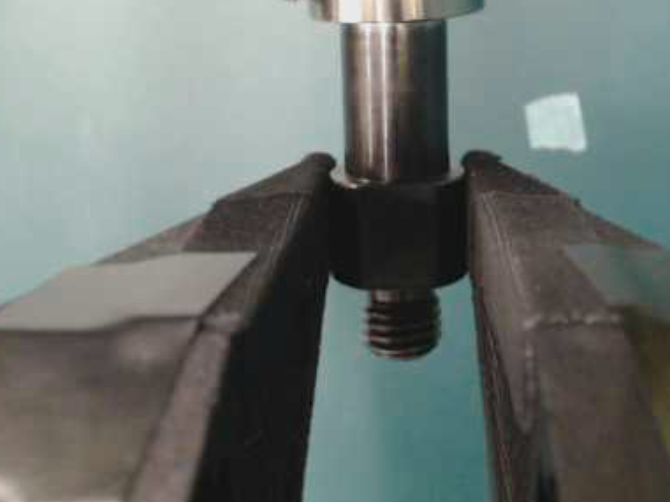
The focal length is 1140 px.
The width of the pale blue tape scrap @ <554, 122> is 1.2 centimetres.
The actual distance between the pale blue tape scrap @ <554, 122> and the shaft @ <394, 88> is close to 9.1 centimetres.
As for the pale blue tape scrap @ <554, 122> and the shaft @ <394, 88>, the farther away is the pale blue tape scrap.
